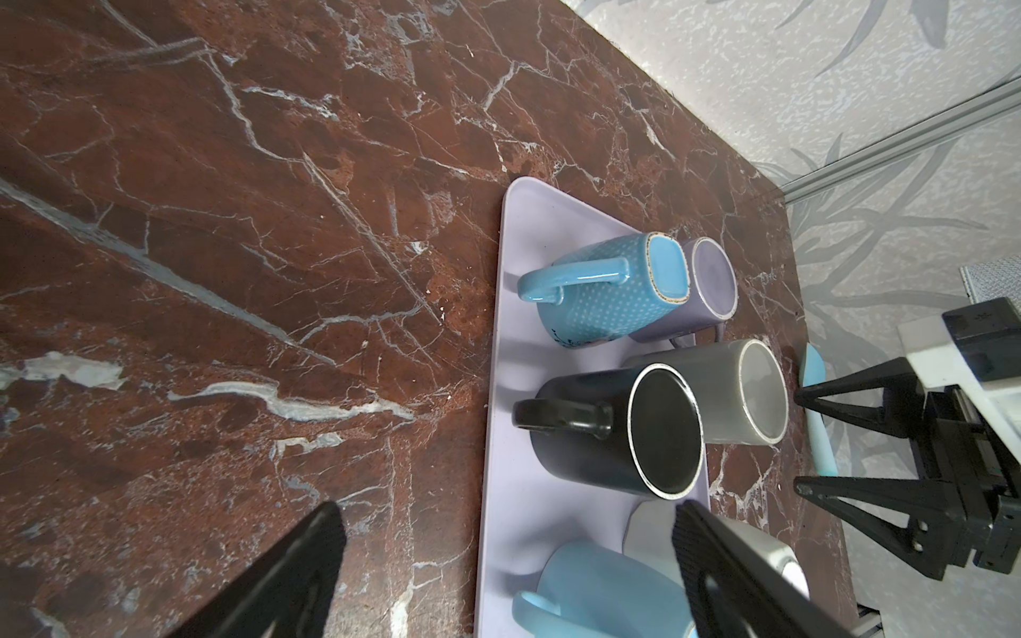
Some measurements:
Q: Using a camera frame where z increases straight out from the lens, is the z value of the lilac mug located at column 710, row 307 smaller than that of the black mug located at column 614, row 424?
[A] yes
[B] no
A: B
Q: Picture a shutter sliding up over the image from the bottom. Which gets covered first: the lilac mug located at column 710, row 307 or the black mug located at column 614, row 424?
[A] the black mug
[B] the lilac mug
A: A
